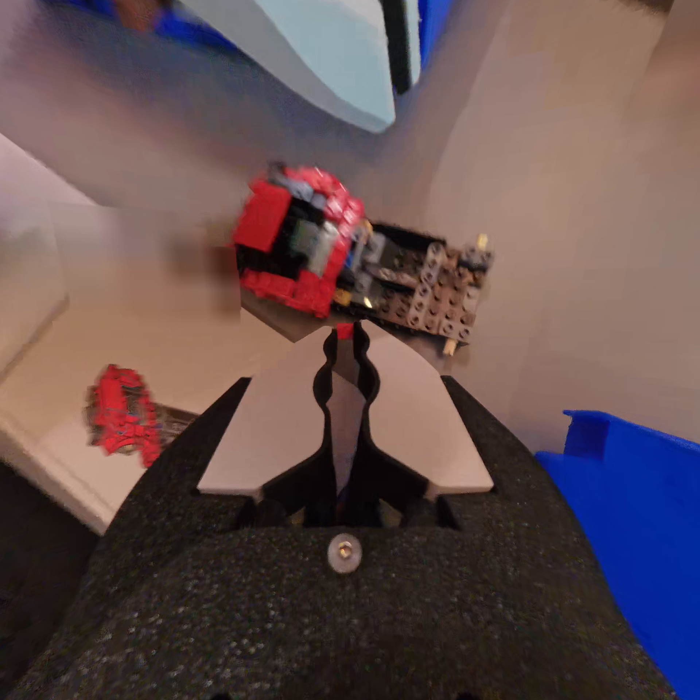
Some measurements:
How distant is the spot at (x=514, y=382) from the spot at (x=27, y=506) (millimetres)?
Around 251 mm.

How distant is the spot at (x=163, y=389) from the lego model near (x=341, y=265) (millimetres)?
Around 115 mm.

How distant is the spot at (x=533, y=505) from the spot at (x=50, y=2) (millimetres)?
Around 390 mm.

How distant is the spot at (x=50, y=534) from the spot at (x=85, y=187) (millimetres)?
Around 191 mm.

